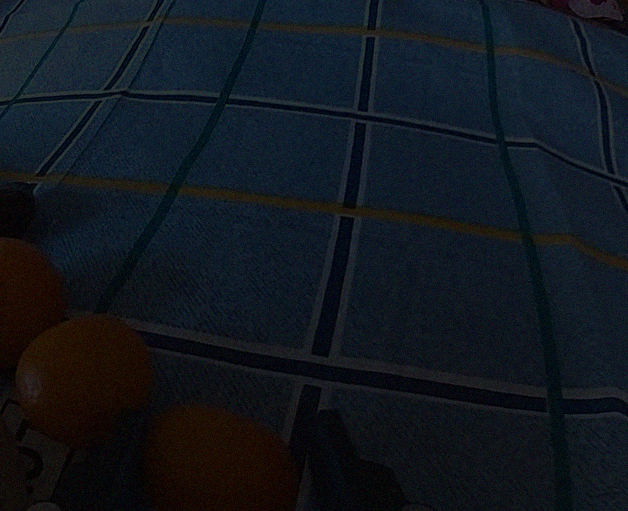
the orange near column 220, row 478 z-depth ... 0.090 meters.
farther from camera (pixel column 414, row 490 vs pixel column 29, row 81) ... Pixel column 29, row 81.
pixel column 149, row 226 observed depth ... 0.191 meters.
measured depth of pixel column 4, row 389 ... 0.129 meters.
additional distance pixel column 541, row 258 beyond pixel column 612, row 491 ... 0.073 meters.
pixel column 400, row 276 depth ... 0.174 meters.
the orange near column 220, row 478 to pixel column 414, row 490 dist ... 0.056 meters.
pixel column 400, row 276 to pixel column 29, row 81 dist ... 0.288 meters.
